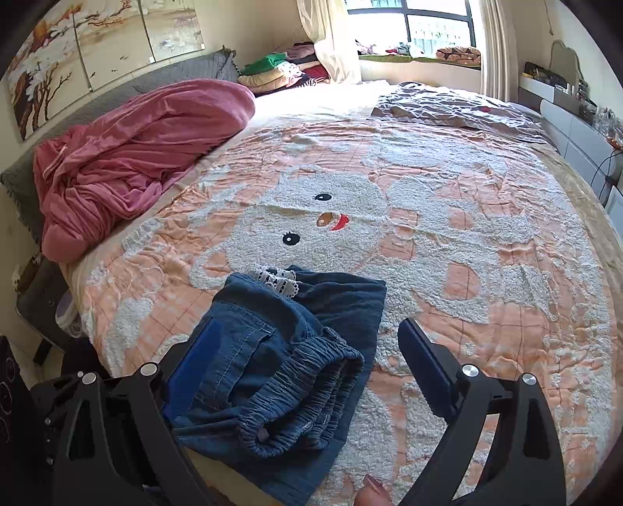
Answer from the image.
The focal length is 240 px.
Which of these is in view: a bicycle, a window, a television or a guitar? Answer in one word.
Window
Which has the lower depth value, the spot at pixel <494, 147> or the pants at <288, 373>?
The pants at <288, 373>
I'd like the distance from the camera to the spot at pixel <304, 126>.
74.5 centimeters
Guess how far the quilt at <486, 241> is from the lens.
27.3 centimeters
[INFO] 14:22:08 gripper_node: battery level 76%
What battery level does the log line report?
76%
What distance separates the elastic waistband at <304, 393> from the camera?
15.0 centimeters
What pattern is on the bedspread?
It has a white cartoon animal face and fluffy white shapes over a peach grid.
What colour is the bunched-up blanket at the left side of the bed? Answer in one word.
Pink
